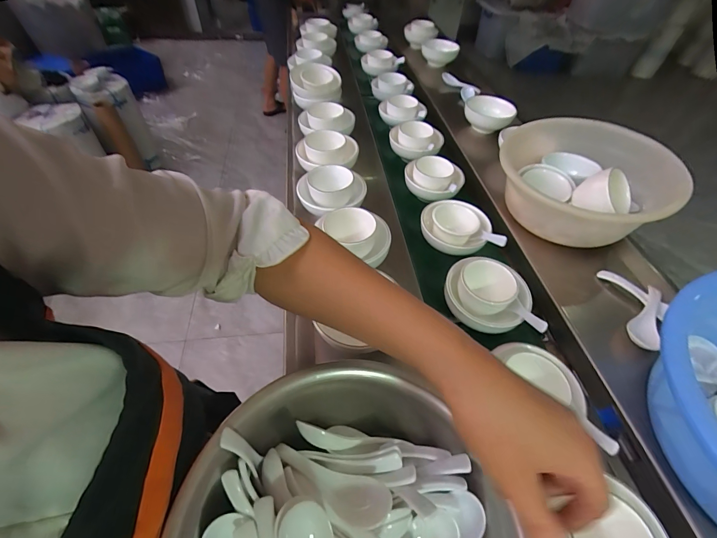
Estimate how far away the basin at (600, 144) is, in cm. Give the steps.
Endpoints: (504, 186), (694, 186)
True span ≈ 32.6 cm
Apparent span = 694 - 504 = 190 px
Focal length ≈ 340 px
Distance from the camera = focal length × true span / apparent span = 340 × 32.6 / 190 = 58.3 cm
